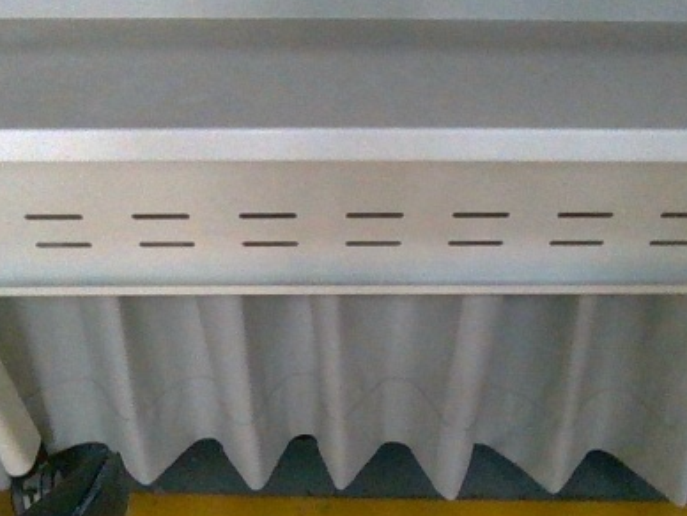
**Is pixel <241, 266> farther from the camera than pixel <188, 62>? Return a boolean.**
true

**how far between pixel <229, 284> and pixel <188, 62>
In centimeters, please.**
21cm

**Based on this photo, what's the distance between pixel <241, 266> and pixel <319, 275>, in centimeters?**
7cm

